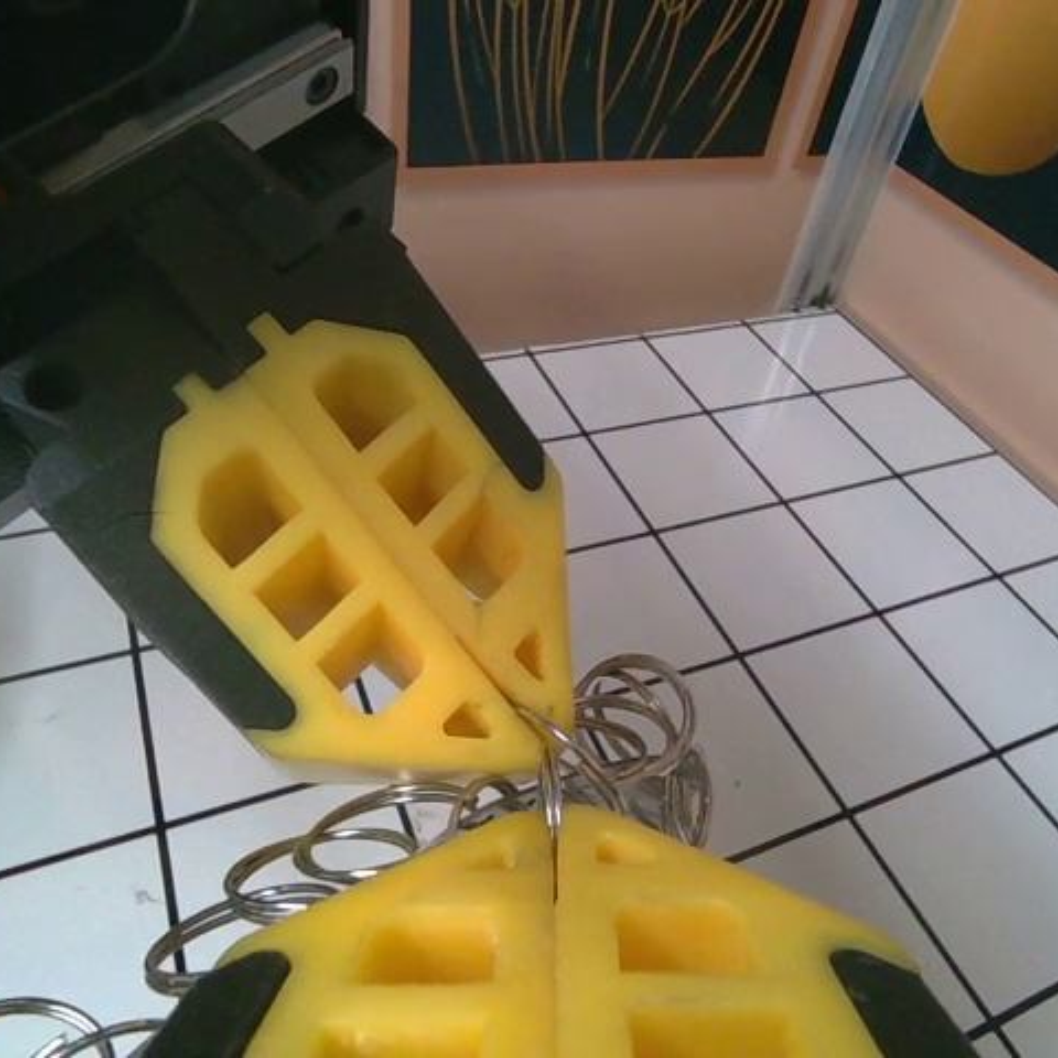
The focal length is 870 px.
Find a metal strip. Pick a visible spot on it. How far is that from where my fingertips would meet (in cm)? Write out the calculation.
Where the fingertips would meet: pixel (554, 859), depth ≈ 9.3 cm
Metal strip: pixel (836, 199), depth ≈ 76.8 cm
Ahead = object depth - fingertip depth = 76.8 - 9.3 = 67.5 cm
Right of the fingertips ≈ 26.6 cm
Down from the fingertips ≈ -33.5 cm
Straight-line distance = sqrt(ahead^2 + right^2 + down^2) = sqrt(67.5^2 + 26.6^2 + (-33.5)^2) = 79.9 cm
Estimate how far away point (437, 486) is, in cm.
11.6
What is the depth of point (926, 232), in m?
0.721
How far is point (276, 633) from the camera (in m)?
0.097
